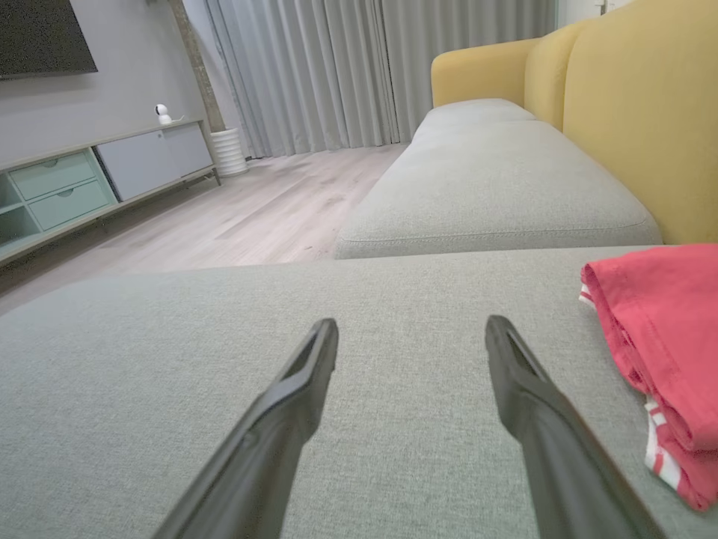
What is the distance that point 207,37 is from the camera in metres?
3.629

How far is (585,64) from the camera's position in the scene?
104.7cm

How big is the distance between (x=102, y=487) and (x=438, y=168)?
780mm

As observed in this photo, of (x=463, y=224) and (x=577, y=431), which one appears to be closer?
(x=577, y=431)

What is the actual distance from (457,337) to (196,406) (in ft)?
0.640

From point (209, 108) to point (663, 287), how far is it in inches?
144.19

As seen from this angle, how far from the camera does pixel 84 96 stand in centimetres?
248.5

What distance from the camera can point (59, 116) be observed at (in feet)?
7.655

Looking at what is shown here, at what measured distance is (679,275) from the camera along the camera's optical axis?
205mm

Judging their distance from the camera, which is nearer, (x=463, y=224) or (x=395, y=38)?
(x=463, y=224)

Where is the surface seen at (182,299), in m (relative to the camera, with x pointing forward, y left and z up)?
(0.445, 0.199, -0.035)

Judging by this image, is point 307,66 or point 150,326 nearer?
point 150,326

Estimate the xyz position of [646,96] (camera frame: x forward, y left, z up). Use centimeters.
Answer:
(63.6, -53.3, 32.5)

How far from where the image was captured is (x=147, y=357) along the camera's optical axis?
0.341 metres

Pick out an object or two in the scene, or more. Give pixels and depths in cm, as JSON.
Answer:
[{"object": "low cabinet", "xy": [39, 194], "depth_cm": 191.6}]

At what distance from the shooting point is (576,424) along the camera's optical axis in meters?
0.063

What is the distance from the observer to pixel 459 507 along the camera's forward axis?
167mm

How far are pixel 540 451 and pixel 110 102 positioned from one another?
10.703 feet
